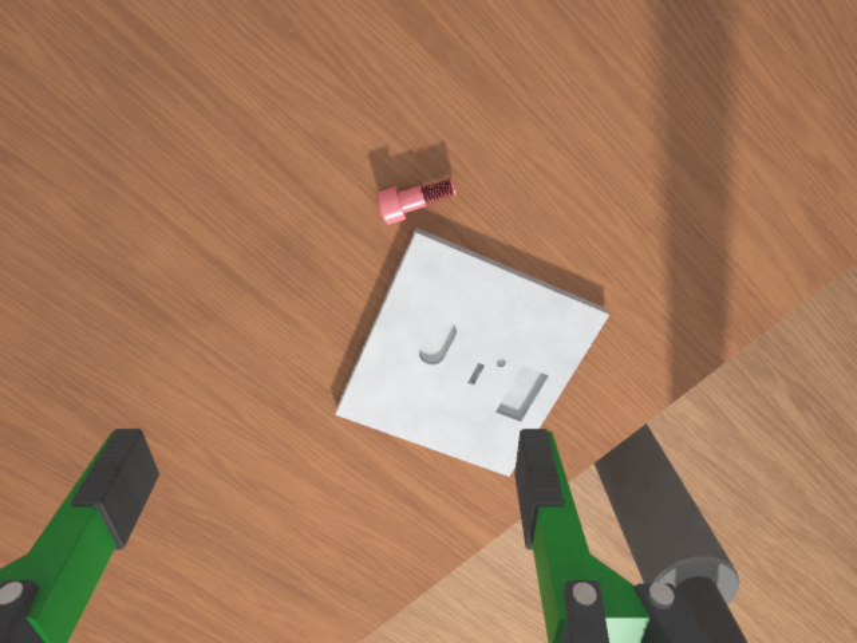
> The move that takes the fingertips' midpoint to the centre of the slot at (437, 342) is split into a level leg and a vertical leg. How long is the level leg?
approximately 120mm
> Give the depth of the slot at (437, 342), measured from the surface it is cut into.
approximately 6mm
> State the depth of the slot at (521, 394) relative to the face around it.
approximately 6mm
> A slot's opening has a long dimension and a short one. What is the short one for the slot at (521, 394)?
approximately 25mm
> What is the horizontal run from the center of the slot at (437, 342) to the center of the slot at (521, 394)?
approximately 88mm
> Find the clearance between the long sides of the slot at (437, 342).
approximately 22mm
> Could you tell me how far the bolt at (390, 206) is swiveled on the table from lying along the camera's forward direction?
approximately 73°
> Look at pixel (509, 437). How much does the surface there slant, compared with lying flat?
approximately 0°
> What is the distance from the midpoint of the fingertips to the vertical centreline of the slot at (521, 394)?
approximately 197mm
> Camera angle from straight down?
approximately 24°
